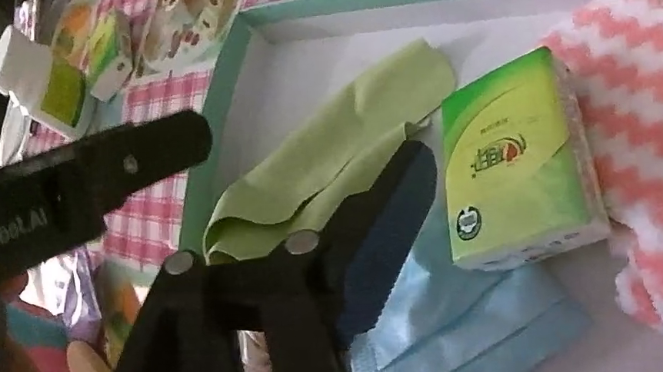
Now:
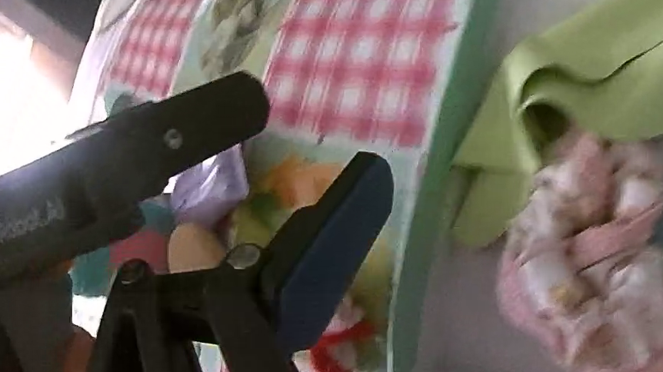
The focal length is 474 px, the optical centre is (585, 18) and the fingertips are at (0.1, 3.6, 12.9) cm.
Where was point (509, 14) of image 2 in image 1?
[236, 153]
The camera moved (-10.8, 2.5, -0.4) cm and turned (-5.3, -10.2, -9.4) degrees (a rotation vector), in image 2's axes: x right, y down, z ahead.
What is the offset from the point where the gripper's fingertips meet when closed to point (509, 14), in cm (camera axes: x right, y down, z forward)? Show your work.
In image 1: (236, 153)
Lens distortion: too large to triangulate
Depth by eye ≈ 21.3 cm
Right of the camera = (x − centre x) × depth / focal length = (509 − 585) × 21.3 / 474 = -3.4 cm
Down from the camera = (y − centre y) × depth / focal length = (14 − 18) × 21.3 / 474 = -0.2 cm
From the fingertips = (right, down, depth) − fingertips = (-3.4, -0.2, 21.3) − (0.1, 3.6, 12.9) = (-3.5, -3.8, 8.4) cm
If I closed now, would that point be between the fingertips? no
